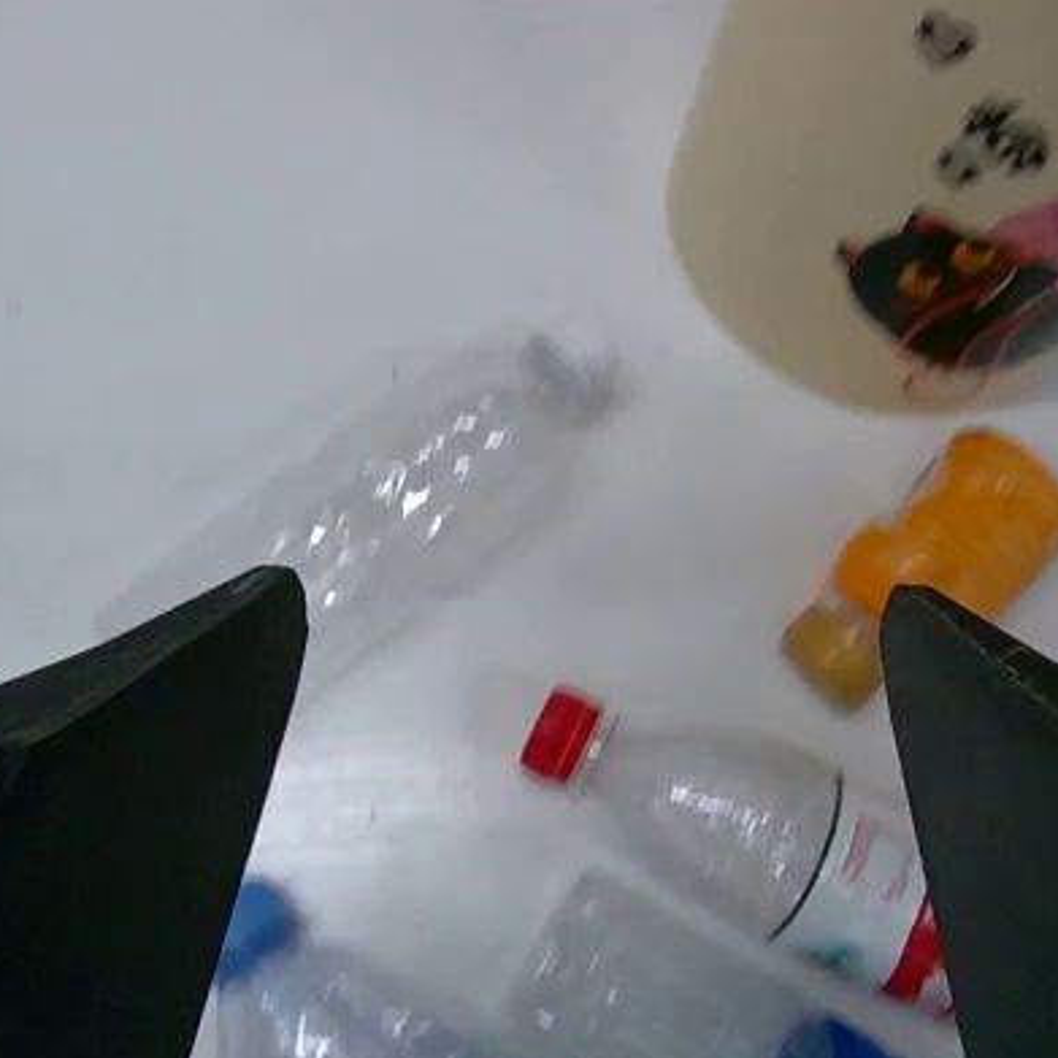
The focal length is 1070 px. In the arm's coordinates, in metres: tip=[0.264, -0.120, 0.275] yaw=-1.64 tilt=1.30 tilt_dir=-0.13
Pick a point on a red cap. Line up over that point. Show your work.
Red cap: pixel (556, 748)
Where the gripper would land: (475, 811)
Gap right in the image ≈ 0.024 m
Gap up in the image ≈ 0.018 m
Image right, in the arm's axes = (cos(yaw), sin(yaw)) = (cos(-1.64), sin(-1.64)) = (-0.069, -0.998)
Image up, in the arm's axes = (-sin(yaw), cos(yaw)) = (0.998, -0.069)
Move = gap right × image right + gap up × image up = 0.024 × (-0.069, -0.998) + 0.018 × (0.998, -0.069) = (0.016, -0.025) m
Goal = tip + move = (0.264, -0.120) + (0.016, -0.025) = (0.280, -0.145) m
Length of the move = √(0.016² + (-0.025)²) = 0.030 m
Already lined up (within 0.02 m)? 0.030 ≥ 0.02, so no
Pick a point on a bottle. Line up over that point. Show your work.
Bottle: pixel (748, 823)
Where the gripper would land: (475, 811)
Gap right in the image ≈ 0.088 m
Gap up in the image ≈ -0.007 m
Image right, in the arm's axes = (cos(yaw), sin(yaw)) = (cos(-1.64), sin(-1.64)) = (-0.069, -0.998)
Image up, in the arm's axes = (-sin(yaw), cos(yaw)) = (0.998, -0.069)
Move = gap right × image right + gap up × image up = 0.088 × (-0.069, -0.998) + (-0.007) × (0.998, -0.069) = (-0.013, -0.087) m
Goal = tip + move = (0.264, -0.120) + (-0.013, -0.087) = (0.251, -0.207) m
Length of the move = √((-0.013)² + (-0.087)²) = 0.088 m
Already lined up (within 0.02 m)? 0.088 ≥ 0.02, so no
